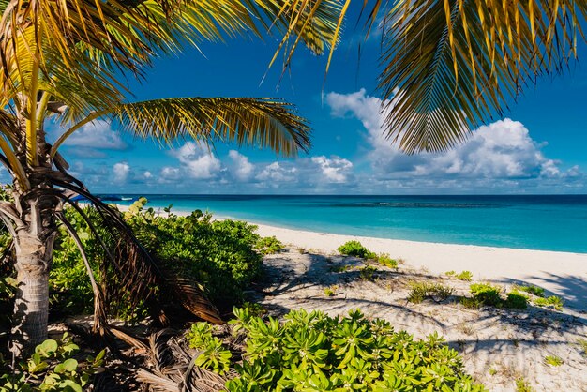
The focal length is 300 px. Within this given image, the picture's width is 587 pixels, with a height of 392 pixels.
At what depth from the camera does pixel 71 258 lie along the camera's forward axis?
3816mm

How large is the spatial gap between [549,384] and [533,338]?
0.92 meters

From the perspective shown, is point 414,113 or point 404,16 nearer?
point 404,16

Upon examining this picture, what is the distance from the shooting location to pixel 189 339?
2840 mm

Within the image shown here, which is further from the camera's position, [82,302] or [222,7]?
[82,302]

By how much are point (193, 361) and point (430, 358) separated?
1.57 metres

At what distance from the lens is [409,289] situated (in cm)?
530

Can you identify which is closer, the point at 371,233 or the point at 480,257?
the point at 480,257

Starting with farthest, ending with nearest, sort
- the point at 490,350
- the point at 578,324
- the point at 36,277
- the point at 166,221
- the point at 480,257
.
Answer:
the point at 480,257 → the point at 166,221 → the point at 578,324 → the point at 490,350 → the point at 36,277

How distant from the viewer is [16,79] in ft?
6.65

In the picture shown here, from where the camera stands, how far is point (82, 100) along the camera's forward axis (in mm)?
2385

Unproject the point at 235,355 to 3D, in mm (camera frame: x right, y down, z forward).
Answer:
(-484, 1343, 2535)

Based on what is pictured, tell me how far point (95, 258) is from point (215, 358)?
8.08ft

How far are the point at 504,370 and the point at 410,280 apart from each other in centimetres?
287

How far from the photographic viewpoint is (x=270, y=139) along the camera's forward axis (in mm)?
4301

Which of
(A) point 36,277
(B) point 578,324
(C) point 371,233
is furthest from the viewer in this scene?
(C) point 371,233

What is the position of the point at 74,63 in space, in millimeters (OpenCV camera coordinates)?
(-1150, -697, 1585)

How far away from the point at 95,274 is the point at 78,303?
0.50m

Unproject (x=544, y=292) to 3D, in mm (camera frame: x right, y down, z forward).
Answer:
(4896, 1876, 5891)

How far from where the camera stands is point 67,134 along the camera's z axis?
2.65 m

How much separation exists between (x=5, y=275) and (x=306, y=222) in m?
26.7

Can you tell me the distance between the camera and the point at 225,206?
5447cm

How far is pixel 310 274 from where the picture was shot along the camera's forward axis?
6133 millimetres
